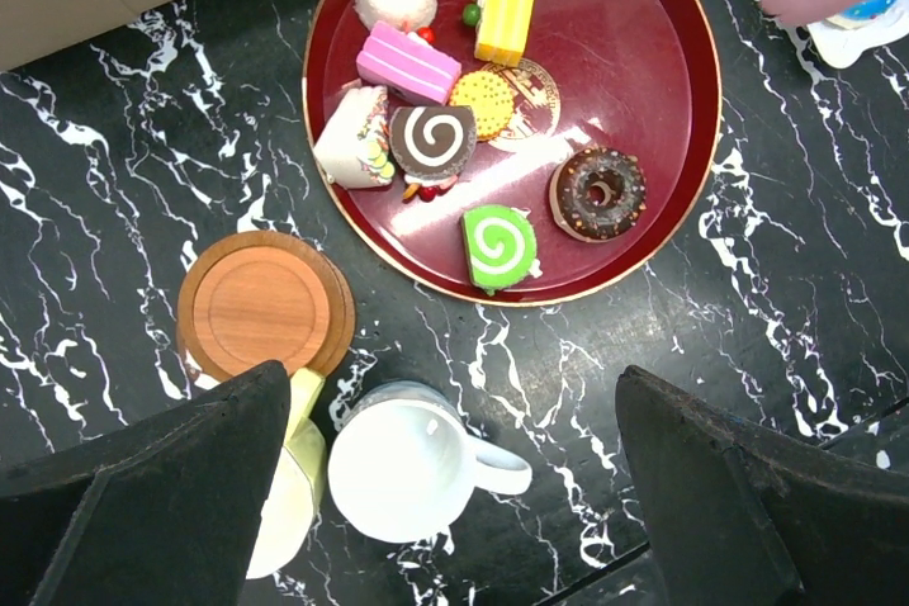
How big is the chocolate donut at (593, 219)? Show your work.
Physical size ≈ 6.8 cm
Opposite edges: (549, 194), (645, 194)
Size in the image = 645 - 549 = 96 px
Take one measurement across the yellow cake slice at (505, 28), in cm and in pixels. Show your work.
Physical size ≈ 3.4 cm
Opposite edges: (479, 24), (528, 33)
Size in the image = √((528 - 479)² + (33 - 24)²) = 50 px
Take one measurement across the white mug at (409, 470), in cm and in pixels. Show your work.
Physical size ≈ 9.0 cm
Opposite edges: (346, 420), (462, 512)
Size in the image = √((462 - 346)² + (512 - 420)²) = 148 px
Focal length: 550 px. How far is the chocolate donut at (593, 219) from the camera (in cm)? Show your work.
Distance = focal length · physical size / size in the image = 550 · 6.8 / 96 = 39.0 cm
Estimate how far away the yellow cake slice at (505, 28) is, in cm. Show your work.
Distance = focal length · physical size / size in the image = 550 · 3.4 / 50 = 37.4 cm
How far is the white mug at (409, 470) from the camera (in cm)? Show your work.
Distance = focal length · physical size / size in the image = 550 · 9.0 / 148 = 33.4 cm
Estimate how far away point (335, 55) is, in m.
0.40
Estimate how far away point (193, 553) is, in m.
0.10
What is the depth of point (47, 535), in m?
0.06
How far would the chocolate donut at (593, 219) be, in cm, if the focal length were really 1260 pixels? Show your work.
Distance = focal length · physical size / size in the image = 1260 · 6.8 / 96 = 89.2 cm
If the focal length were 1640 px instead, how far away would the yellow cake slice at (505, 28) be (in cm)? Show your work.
Distance = focal length · physical size / size in the image = 1640 · 3.4 / 50 = 111.5 cm
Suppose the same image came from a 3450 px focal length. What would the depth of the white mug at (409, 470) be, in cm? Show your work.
Distance = focal length · physical size / size in the image = 3450 · 9.0 / 148 = 209.8 cm
